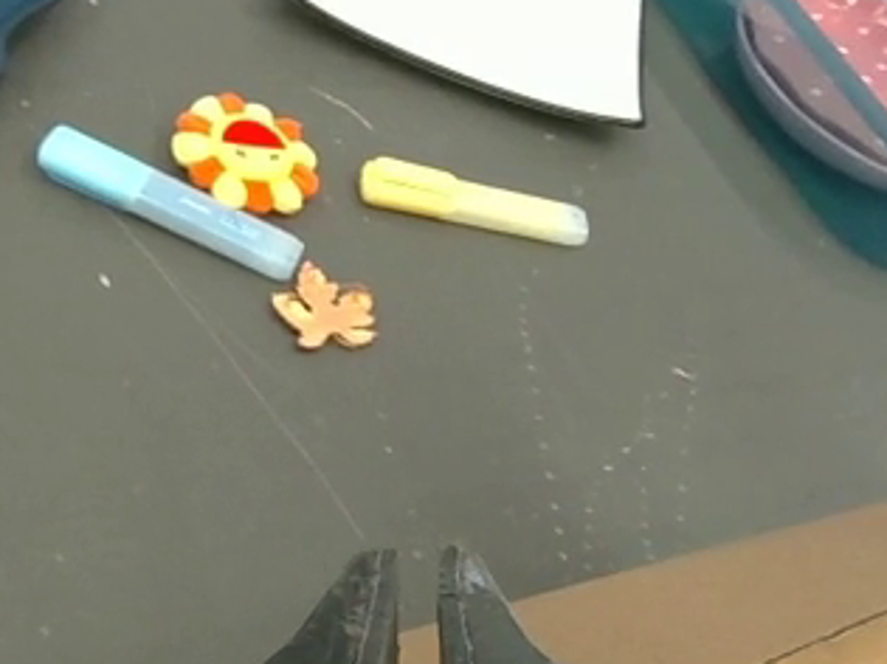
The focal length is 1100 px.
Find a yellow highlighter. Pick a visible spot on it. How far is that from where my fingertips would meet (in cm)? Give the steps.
Where the fingertips would meet: at (415, 579), depth ≈ 14.9 cm
Yellow highlighter: at (398, 184), depth ≈ 52.4 cm
Forward = object depth - fingertip depth = 52.4 - 14.9 = 37.5 cm
Right of the fingertips ≈ -0.6 cm
Down from the fingertips ≈ -14.0 cm
Distance = √(forward² + right² + down²) = √(37.5² + (-0.6)² + (-14.0)²) = 40.0 cm
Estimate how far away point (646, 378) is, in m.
0.526
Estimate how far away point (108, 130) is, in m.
0.500
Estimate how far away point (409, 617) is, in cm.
41.0
